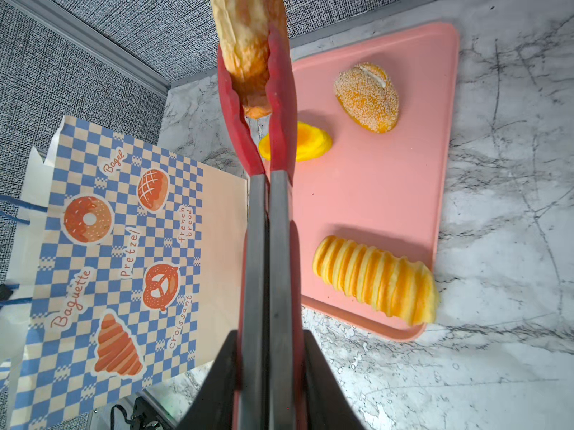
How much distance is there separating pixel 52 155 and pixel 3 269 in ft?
1.45

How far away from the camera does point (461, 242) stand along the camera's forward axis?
0.29 metres

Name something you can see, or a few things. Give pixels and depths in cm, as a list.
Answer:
- ridged roll [373,277]: 28.4 cm

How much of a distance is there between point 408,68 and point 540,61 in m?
0.13

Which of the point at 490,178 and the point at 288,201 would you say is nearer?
the point at 288,201

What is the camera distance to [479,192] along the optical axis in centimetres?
28.5

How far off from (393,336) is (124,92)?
2.698ft

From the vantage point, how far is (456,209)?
294 mm

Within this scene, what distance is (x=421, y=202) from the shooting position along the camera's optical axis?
309mm

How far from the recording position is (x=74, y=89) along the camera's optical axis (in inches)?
21.55

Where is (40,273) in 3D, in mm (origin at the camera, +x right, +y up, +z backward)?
(-225, -50, -205)

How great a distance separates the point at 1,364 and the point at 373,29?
64.1 centimetres

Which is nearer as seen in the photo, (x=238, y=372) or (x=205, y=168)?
(x=238, y=372)

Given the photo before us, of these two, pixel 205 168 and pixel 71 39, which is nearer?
pixel 205 168

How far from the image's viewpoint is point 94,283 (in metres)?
0.23

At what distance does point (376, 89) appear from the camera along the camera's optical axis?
1.009 ft

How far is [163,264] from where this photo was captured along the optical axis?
293mm

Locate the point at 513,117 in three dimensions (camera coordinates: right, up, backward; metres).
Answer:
(0.247, 0.101, -0.279)
